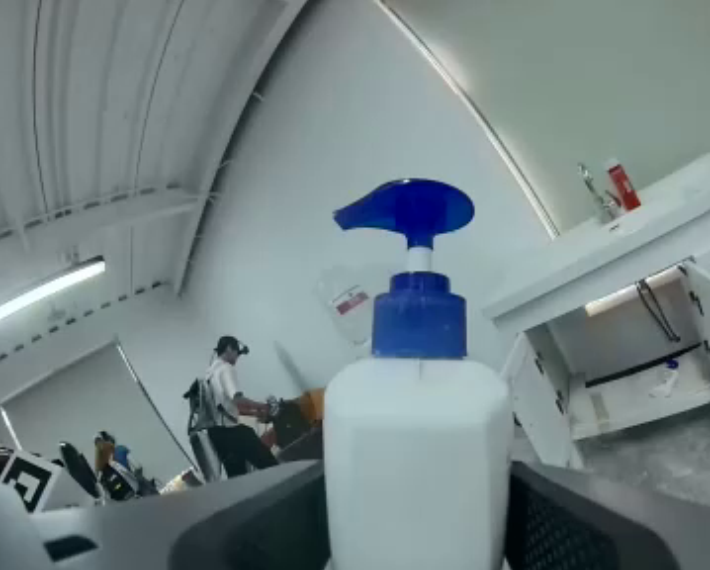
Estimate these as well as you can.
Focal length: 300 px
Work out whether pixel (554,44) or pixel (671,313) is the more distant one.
Pixel (554,44) is more distant.

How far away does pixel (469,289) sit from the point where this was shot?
Roughly 4.9ft.

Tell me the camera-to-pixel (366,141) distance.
5.3ft.

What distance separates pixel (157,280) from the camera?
About 11.8ft from the camera.

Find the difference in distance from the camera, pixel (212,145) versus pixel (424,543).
Pixel (212,145) is farther by 7.0ft.

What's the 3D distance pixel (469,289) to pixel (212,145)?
Looks like 7.1ft.

